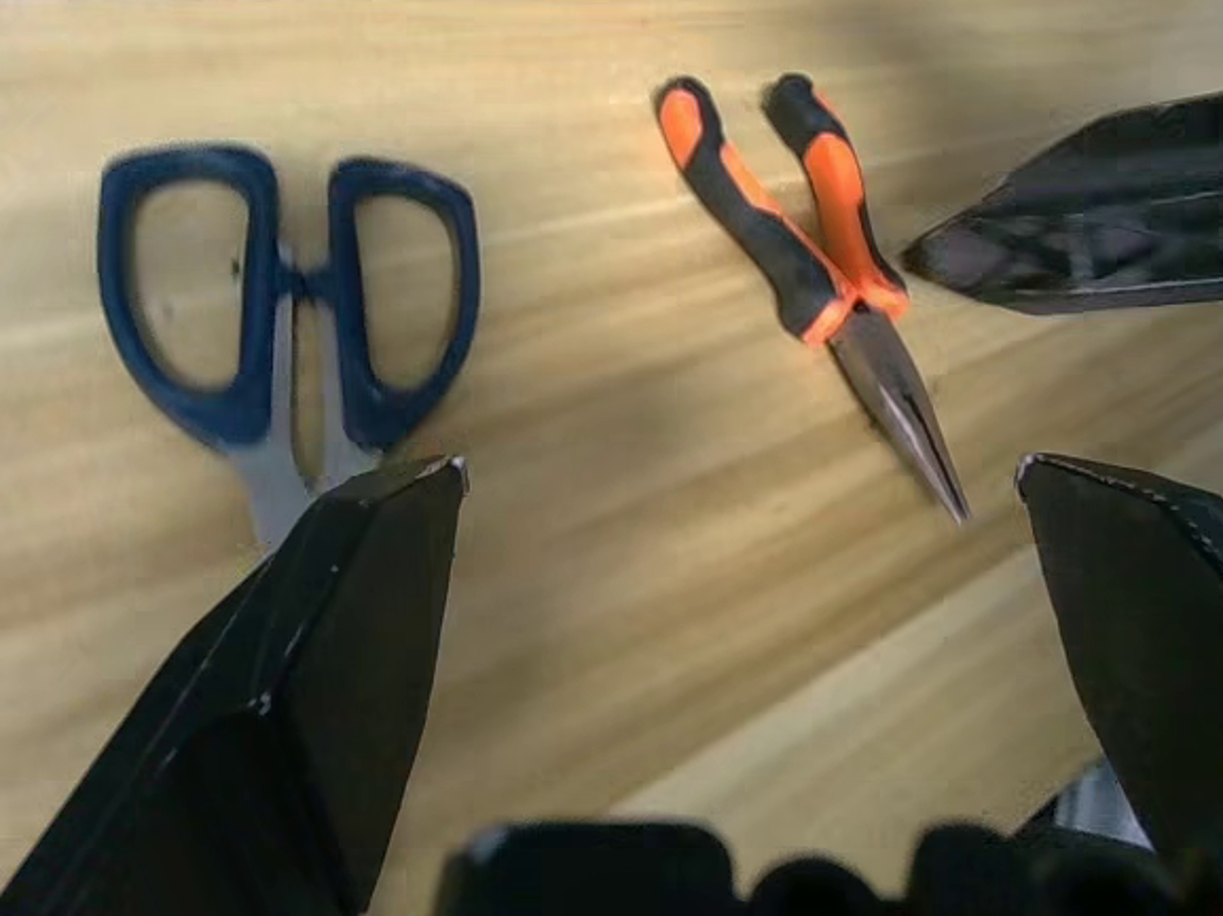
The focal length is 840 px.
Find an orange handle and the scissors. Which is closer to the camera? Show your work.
Orange handle: at (800, 117), depth ≈ 26.5 cm
Scissors: at (242, 419), depth ≈ 16.9 cm
Comparison: 16.9 < 26.5
Closer to the camera: scissors
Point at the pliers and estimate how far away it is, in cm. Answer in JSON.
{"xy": [838, 297], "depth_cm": 23.4}
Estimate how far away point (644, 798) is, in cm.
17.5
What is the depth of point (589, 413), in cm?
20.6
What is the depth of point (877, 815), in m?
0.19
